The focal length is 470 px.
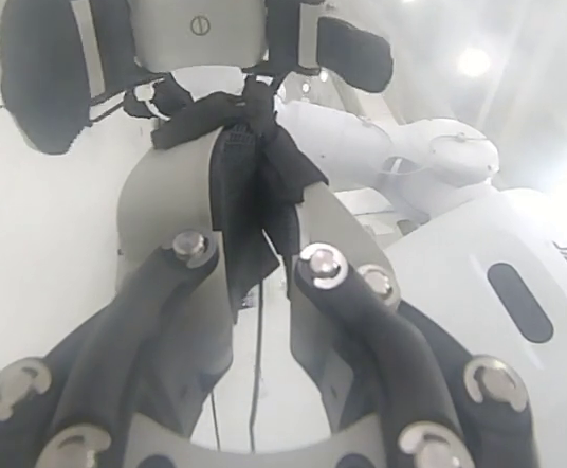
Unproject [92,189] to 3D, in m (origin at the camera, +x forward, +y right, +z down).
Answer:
(3.026, -1.258, -0.318)

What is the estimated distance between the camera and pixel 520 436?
0.244 ft

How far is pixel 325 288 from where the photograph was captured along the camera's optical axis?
0.298ft

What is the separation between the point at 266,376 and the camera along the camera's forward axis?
43.4cm

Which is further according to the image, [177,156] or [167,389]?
[177,156]

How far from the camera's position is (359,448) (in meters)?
0.070

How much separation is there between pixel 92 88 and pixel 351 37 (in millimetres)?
103

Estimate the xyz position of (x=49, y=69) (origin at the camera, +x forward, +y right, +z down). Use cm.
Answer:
(14.8, -7.9, -5.6)

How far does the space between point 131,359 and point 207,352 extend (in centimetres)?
2.5

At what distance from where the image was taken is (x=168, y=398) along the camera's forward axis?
8.8 centimetres

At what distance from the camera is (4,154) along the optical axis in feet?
6.293

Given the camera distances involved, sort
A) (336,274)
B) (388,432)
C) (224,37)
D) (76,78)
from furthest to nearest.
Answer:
1. (224,37)
2. (76,78)
3. (336,274)
4. (388,432)

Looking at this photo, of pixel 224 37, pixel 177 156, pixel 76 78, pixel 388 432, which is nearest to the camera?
pixel 388 432

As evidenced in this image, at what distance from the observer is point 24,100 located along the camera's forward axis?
141 mm

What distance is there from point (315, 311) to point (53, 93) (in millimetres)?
123

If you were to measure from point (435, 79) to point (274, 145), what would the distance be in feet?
18.937

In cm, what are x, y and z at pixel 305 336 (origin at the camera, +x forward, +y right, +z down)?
(9.7, 0.4, 1.8)

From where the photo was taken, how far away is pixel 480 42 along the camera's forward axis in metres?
4.692

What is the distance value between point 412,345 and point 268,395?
0.364m

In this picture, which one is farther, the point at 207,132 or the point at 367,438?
the point at 207,132

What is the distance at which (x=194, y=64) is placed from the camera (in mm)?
196

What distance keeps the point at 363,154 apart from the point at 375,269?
1.660ft

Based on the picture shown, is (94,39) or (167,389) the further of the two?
(94,39)
